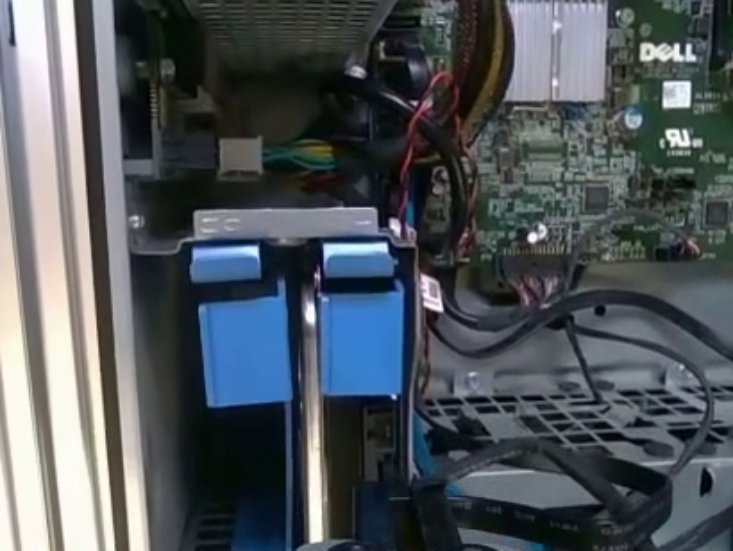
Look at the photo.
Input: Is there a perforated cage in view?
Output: yes
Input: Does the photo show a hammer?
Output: no
